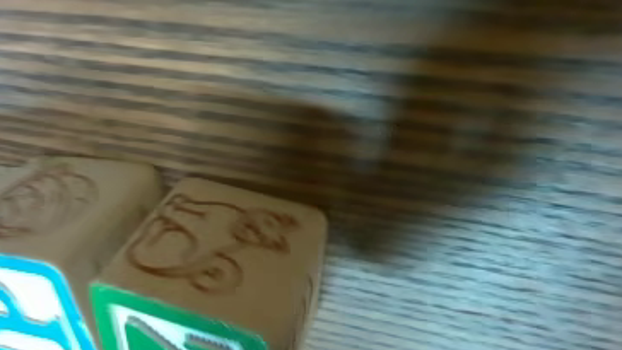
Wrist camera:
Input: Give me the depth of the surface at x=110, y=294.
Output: The depth is 8.6 centimetres.
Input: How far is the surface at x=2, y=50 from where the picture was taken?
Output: 10.4 centimetres or so.
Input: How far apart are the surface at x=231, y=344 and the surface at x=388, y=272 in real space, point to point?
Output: About 3.5 centimetres apart.
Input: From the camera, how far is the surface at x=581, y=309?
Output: 9.7 centimetres or so.
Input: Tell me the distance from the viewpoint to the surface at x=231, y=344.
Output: Close to 8.4 centimetres.
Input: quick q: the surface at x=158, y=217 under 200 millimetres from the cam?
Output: yes
